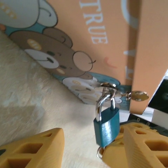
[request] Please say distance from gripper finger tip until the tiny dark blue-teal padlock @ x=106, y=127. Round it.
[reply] About 1 centimetre.
